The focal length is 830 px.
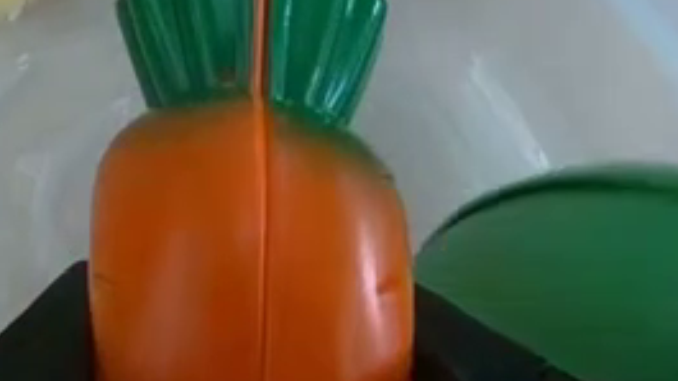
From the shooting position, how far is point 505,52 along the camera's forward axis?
0.228 metres

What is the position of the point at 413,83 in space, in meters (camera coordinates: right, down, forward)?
(0.017, -0.026, 0.211)

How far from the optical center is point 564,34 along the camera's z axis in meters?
0.240

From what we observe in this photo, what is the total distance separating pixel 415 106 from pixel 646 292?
103 mm

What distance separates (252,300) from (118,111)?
10.9 cm

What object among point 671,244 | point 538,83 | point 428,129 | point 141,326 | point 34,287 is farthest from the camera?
point 538,83

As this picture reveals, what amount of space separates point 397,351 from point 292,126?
2.5cm

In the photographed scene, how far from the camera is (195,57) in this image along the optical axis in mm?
88

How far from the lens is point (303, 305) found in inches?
3.08

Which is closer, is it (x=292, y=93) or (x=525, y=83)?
(x=292, y=93)

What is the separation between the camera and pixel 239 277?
77 millimetres

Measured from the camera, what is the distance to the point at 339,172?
0.284 feet

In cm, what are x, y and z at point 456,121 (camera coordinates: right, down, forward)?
(2.7, -1.7, 21.2)

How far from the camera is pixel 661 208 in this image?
0.383 ft

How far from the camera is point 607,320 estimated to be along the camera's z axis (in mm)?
115

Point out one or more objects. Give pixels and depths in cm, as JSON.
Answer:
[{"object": "toy carrot", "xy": [252, 336], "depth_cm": 7.6}]

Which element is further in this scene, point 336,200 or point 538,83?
point 538,83
